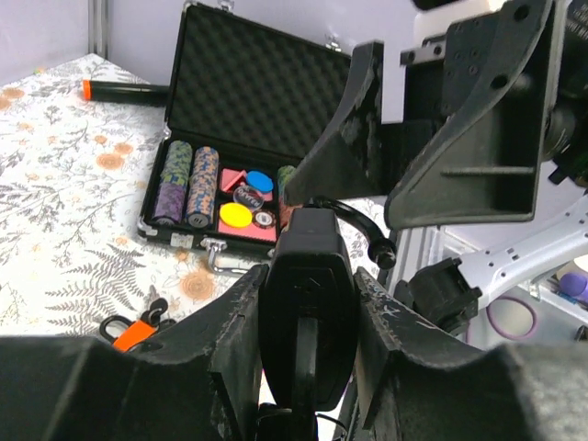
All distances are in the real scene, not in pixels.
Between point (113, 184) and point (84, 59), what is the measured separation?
36.4cm

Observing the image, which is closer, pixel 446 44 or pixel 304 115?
pixel 446 44

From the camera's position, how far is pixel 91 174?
0.61 meters

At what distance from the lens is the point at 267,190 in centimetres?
68.6

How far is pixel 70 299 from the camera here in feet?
1.54

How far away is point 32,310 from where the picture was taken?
0.45 m

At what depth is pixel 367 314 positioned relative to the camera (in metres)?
0.10

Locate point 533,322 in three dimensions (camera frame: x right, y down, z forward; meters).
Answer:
(0.408, 0.173, 0.645)

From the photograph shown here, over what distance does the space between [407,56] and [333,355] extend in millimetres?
204

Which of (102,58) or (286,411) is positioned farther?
(102,58)

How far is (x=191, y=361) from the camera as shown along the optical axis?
5.8cm

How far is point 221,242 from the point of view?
0.55 metres

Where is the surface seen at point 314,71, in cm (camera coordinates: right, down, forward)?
(3.6, -25.5, 67.5)

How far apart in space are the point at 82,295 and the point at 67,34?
22.11 inches

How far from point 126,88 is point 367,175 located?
0.64 metres

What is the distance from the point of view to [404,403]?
0.200ft

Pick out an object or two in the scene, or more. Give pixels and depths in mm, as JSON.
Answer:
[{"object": "open black case", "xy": [263, 83], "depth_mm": 675}, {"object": "black padlock", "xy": [307, 303], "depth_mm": 113}]
